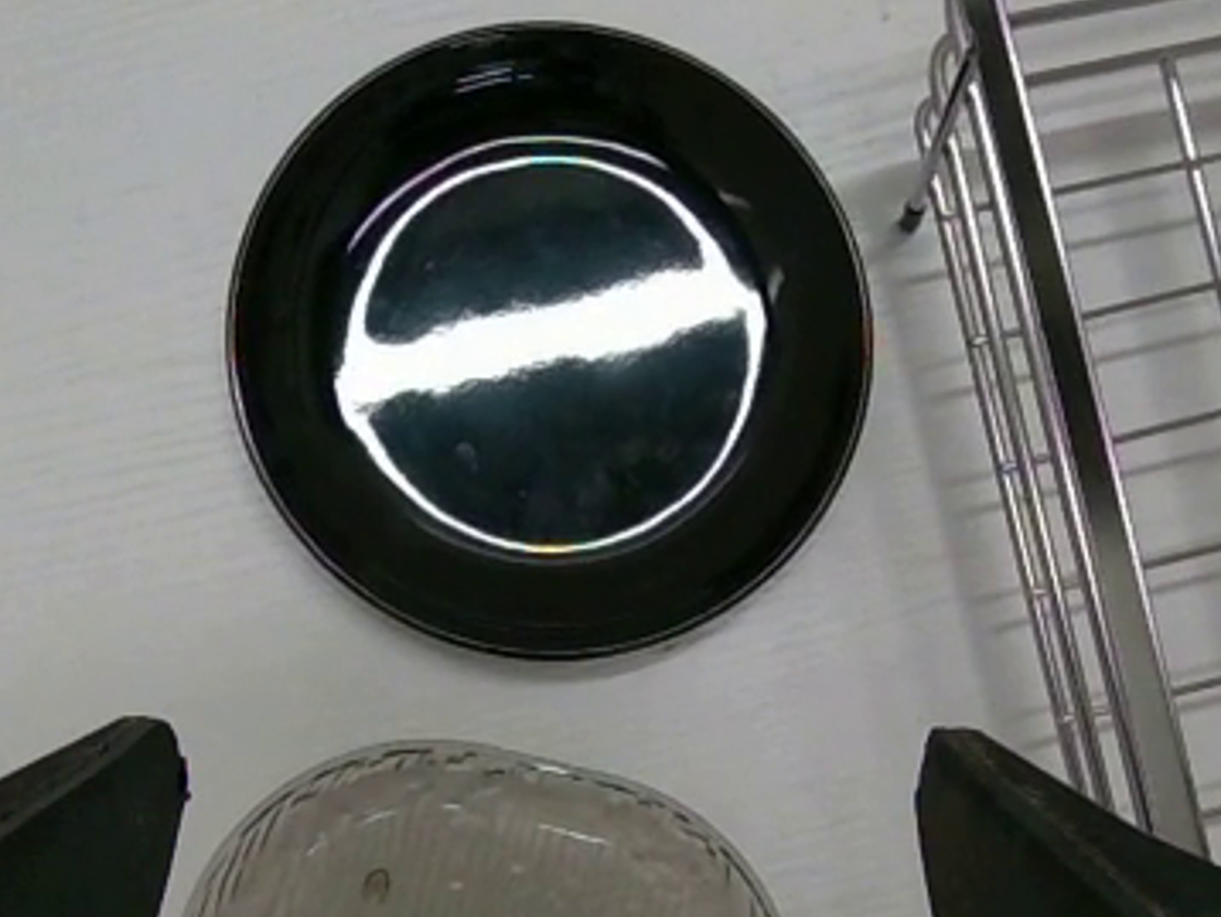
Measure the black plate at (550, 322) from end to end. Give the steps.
Real size ~ 14.8 cm
Edges: (324, 115), (775, 565)
Size in pixels = sqrt((775 - 324)**2 + (565 - 115)**2) = 637 px
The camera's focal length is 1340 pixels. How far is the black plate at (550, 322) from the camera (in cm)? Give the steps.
Depth = focal length * real size / size in pixels = 1340 * 14.8 / 637 = 31.1 cm
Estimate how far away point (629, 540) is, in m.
0.32
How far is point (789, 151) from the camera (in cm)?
31.7
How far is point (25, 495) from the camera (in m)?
0.32
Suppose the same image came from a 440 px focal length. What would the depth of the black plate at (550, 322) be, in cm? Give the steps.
Depth = focal length * real size / size in pixels = 440 * 14.8 / 637 = 10.2 cm
